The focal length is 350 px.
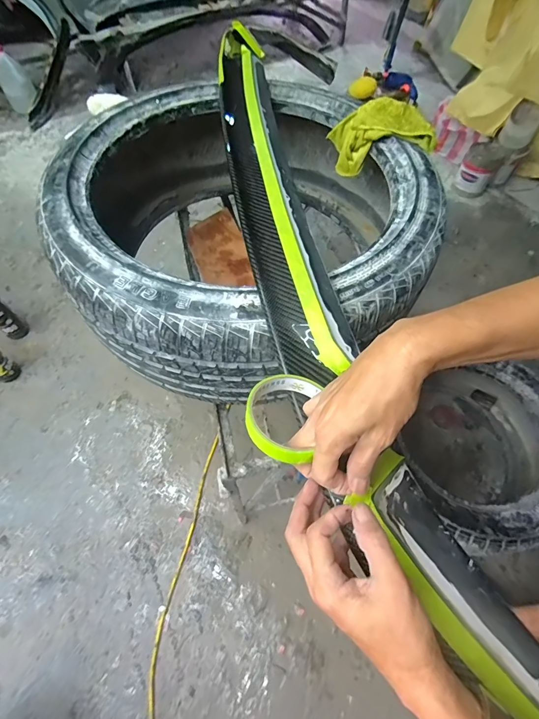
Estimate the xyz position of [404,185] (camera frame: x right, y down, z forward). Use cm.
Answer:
(22.8, -29.4, 59.0)

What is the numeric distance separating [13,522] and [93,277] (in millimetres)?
1056

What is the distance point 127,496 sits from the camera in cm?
111.6

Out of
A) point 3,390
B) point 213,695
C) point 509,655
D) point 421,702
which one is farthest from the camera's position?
point 3,390

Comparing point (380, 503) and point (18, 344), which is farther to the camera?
point (18, 344)

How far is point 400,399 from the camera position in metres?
0.249

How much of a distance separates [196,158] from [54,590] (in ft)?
4.148

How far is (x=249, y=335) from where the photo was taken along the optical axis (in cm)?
43.2

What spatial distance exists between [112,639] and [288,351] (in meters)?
1.058

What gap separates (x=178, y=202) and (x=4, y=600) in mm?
1207

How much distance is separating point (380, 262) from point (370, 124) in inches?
13.37

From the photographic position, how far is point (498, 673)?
0.866 ft

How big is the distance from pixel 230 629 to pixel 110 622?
33.5cm

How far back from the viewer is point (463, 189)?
2.006 meters

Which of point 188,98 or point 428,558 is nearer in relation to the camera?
point 428,558

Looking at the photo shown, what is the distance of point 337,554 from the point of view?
1.023 ft

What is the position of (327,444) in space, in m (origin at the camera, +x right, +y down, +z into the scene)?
(0.044, 0.065, 0.264)

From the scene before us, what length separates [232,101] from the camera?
24.90 inches

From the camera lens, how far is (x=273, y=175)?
0.495 metres

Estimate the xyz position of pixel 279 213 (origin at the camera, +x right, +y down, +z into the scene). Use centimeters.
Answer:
(1.3, -19.3, 45.9)

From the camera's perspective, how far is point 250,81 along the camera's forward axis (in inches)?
25.82

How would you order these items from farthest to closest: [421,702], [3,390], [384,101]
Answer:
[3,390]
[384,101]
[421,702]

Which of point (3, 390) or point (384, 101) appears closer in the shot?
point (384, 101)
